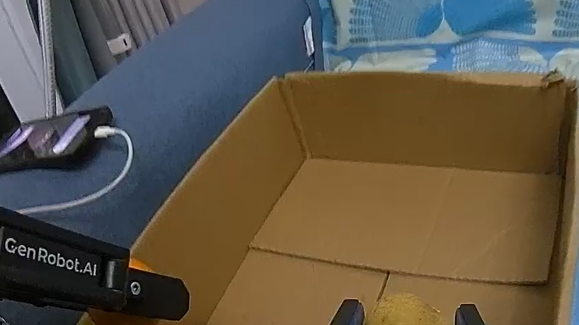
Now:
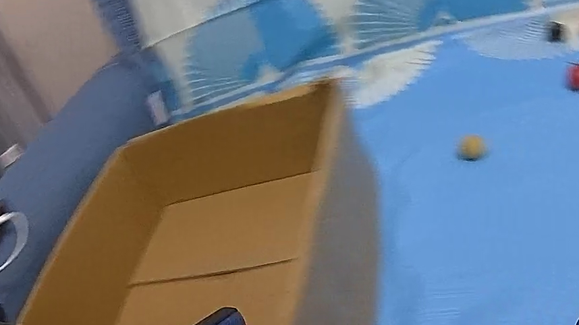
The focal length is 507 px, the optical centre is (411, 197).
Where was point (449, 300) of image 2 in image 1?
out of view
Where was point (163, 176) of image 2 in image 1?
[315, 125]
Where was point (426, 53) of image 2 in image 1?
out of view
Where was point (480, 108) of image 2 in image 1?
out of view
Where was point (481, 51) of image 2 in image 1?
out of view
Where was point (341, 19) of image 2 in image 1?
out of view
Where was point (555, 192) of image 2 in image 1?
out of view
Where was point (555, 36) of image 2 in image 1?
out of view
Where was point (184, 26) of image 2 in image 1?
out of view
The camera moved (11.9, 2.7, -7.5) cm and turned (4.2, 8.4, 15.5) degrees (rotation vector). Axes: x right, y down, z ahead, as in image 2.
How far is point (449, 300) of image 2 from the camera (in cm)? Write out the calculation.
In image 1: out of view, so can't triangulate
Estimated depth ≈ 40.5 cm
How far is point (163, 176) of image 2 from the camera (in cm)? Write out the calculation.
In image 1: (315, 125)
Lens distortion: too large to triangulate
Estimated depth ≈ 55.8 cm
